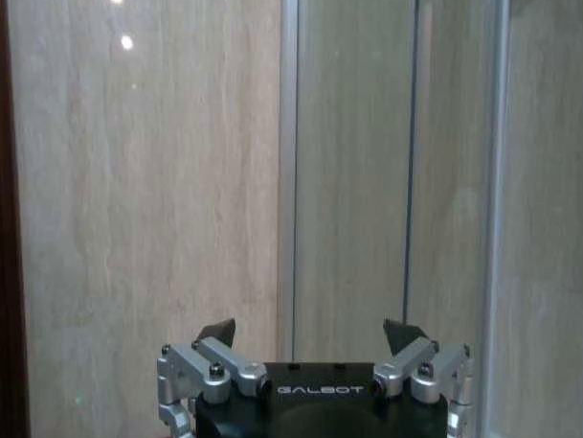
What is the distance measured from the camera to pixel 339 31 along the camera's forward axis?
589mm

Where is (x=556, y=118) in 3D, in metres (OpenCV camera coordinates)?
(0.846, -0.240, 0.977)

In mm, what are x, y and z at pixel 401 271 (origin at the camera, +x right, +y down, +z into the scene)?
(158, 56, 441)

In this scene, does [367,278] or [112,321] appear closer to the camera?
[367,278]

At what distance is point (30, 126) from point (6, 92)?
50 millimetres

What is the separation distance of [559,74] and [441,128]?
35.59 inches

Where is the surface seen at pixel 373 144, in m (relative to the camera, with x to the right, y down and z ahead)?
(0.132, -0.090, 0.498)

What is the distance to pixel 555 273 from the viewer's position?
38.39 inches

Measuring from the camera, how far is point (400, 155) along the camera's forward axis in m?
0.446

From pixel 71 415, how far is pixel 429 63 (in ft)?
2.726

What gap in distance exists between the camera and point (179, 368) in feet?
0.505

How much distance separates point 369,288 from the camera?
19.84 inches

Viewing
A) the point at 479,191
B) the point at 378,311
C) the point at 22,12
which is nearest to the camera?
the point at 479,191

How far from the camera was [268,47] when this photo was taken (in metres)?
0.748

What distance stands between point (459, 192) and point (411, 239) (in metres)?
0.078

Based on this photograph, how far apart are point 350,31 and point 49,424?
83.4 centimetres

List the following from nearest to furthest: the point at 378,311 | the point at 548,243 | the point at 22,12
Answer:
the point at 378,311 → the point at 22,12 → the point at 548,243

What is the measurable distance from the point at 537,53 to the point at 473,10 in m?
0.920

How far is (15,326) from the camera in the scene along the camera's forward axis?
0.577 m

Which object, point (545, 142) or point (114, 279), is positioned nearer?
point (114, 279)

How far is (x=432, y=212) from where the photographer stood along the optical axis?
41.3 cm

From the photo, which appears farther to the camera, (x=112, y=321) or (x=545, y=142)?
(x=545, y=142)

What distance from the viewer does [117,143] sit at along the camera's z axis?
63.5cm
